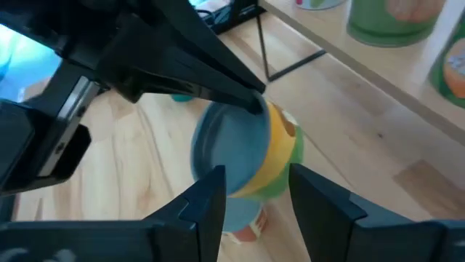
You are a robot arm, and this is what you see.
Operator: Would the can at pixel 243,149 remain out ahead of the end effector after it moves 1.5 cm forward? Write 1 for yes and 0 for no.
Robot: 1
